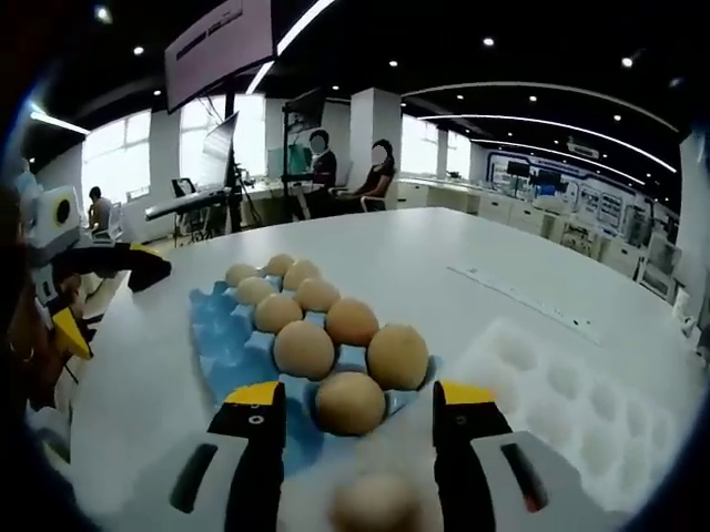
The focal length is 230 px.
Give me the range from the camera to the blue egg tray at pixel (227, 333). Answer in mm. 177
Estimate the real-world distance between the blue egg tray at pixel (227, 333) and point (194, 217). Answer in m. 2.268
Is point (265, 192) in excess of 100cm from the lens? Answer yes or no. yes
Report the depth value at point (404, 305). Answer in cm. 28.2
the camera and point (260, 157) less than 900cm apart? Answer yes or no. yes
